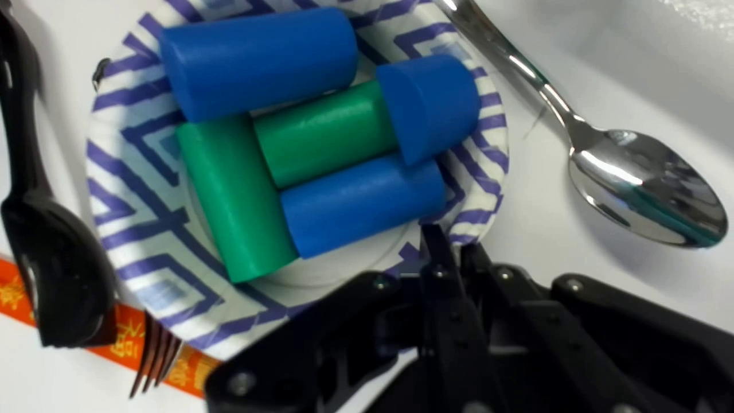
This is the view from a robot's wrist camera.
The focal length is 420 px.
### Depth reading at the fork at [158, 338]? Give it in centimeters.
19.5

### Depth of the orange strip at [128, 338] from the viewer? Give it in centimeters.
20.1

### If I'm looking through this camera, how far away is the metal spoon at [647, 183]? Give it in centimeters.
16.3

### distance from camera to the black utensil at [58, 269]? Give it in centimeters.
18.9

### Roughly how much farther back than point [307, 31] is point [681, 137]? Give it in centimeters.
2.4

